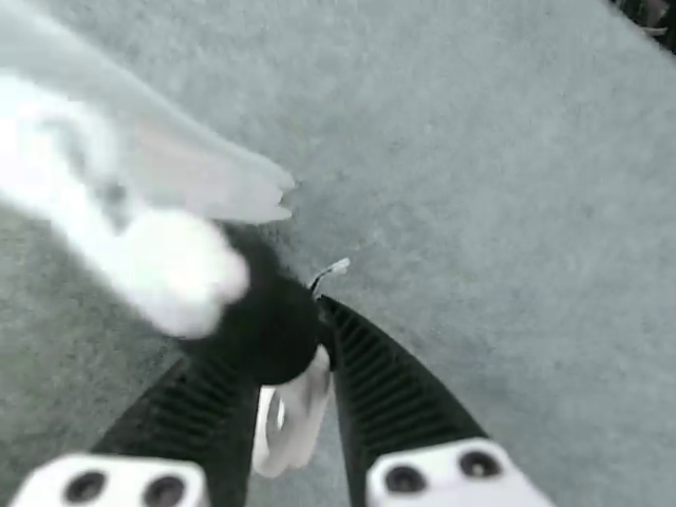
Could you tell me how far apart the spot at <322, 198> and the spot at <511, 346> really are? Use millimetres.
139 millimetres
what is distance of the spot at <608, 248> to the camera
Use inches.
12.0 inches
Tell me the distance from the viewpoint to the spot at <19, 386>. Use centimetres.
21.7 centimetres
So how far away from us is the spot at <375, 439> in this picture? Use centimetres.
9.0 centimetres
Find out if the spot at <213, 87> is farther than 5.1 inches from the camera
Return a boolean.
true
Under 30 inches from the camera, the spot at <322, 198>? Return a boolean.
true
